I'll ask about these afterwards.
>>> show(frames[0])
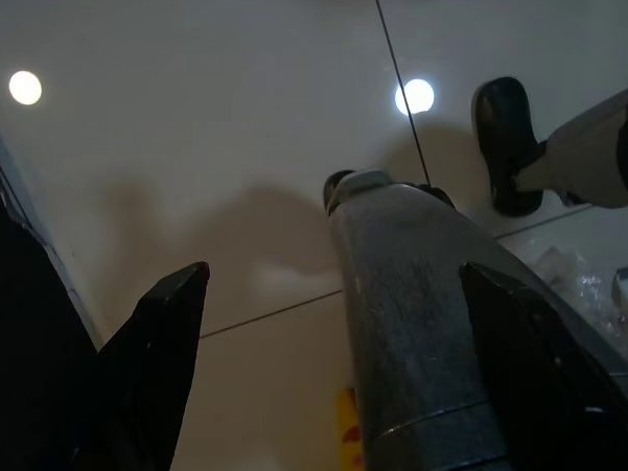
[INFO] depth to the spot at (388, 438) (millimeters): 99
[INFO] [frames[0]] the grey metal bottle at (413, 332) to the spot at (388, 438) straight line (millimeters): 30
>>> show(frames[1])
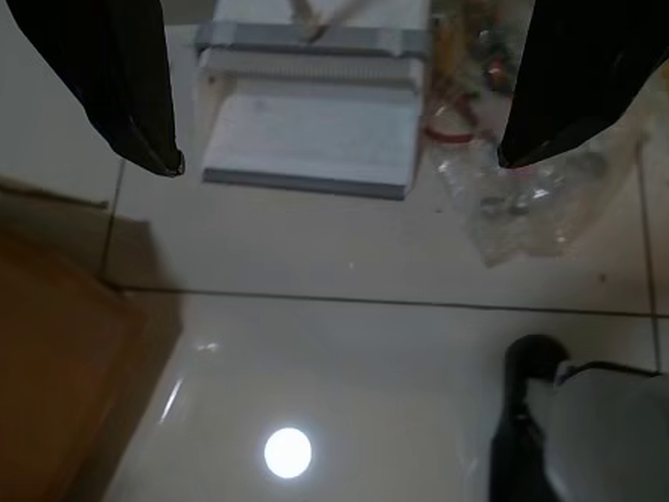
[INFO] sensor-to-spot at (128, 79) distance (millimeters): 76
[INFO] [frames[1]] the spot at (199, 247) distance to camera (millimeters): 610
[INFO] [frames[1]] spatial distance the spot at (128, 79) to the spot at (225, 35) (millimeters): 514
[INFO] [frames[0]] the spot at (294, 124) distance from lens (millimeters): 546
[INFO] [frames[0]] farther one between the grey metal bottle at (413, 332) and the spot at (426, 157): spot at (426, 157)
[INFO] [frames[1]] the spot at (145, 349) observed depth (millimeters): 592
